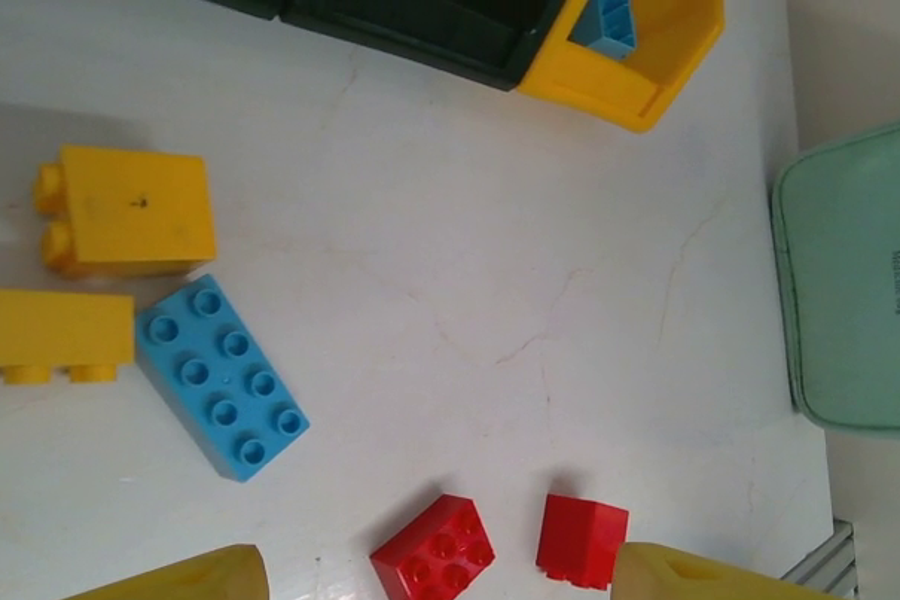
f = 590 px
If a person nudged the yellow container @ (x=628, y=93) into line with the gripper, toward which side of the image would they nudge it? left
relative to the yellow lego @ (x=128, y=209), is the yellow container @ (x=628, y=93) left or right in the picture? right
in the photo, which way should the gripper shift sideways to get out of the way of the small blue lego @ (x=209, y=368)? right
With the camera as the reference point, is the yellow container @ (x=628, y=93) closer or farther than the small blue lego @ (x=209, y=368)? farther
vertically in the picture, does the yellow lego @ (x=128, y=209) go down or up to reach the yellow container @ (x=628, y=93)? up
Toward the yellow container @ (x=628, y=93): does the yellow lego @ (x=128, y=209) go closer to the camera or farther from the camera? farther
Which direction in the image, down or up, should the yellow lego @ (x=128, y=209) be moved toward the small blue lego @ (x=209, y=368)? down
